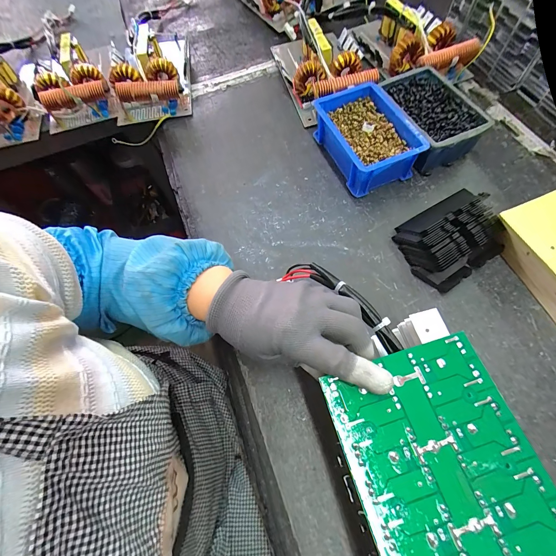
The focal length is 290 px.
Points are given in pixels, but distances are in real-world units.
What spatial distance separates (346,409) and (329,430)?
3.45 inches

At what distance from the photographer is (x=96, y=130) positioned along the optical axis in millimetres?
519

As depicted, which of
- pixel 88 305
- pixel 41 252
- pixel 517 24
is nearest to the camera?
pixel 41 252

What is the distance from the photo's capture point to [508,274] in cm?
35.1

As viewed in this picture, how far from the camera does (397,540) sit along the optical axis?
0.183 m

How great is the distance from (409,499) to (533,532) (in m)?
0.076

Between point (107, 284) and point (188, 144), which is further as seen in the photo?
point (188, 144)

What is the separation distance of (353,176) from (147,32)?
456 millimetres

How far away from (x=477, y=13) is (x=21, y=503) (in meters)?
0.823

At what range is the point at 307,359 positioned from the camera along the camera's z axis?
220 millimetres

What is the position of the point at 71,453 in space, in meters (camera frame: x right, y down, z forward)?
(-0.120, 0.102, 0.169)

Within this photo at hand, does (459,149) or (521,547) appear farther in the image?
(459,149)

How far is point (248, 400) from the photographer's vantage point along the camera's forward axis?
11.89 inches

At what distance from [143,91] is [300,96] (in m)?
0.247

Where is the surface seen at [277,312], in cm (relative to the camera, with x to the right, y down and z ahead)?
(0.0, 2.7, 22.9)

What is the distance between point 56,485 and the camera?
16.1cm

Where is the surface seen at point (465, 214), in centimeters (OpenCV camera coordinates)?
(22.6, -7.7, 35.0)

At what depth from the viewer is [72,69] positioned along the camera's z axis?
0.478 meters

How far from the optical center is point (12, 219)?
239mm

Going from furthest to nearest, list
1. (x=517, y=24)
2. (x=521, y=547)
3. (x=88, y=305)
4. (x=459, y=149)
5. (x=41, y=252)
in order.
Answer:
1. (x=517, y=24)
2. (x=459, y=149)
3. (x=88, y=305)
4. (x=41, y=252)
5. (x=521, y=547)

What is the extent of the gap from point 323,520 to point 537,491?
0.164 meters

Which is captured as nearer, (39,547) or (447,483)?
(39,547)

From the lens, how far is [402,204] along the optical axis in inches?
15.73
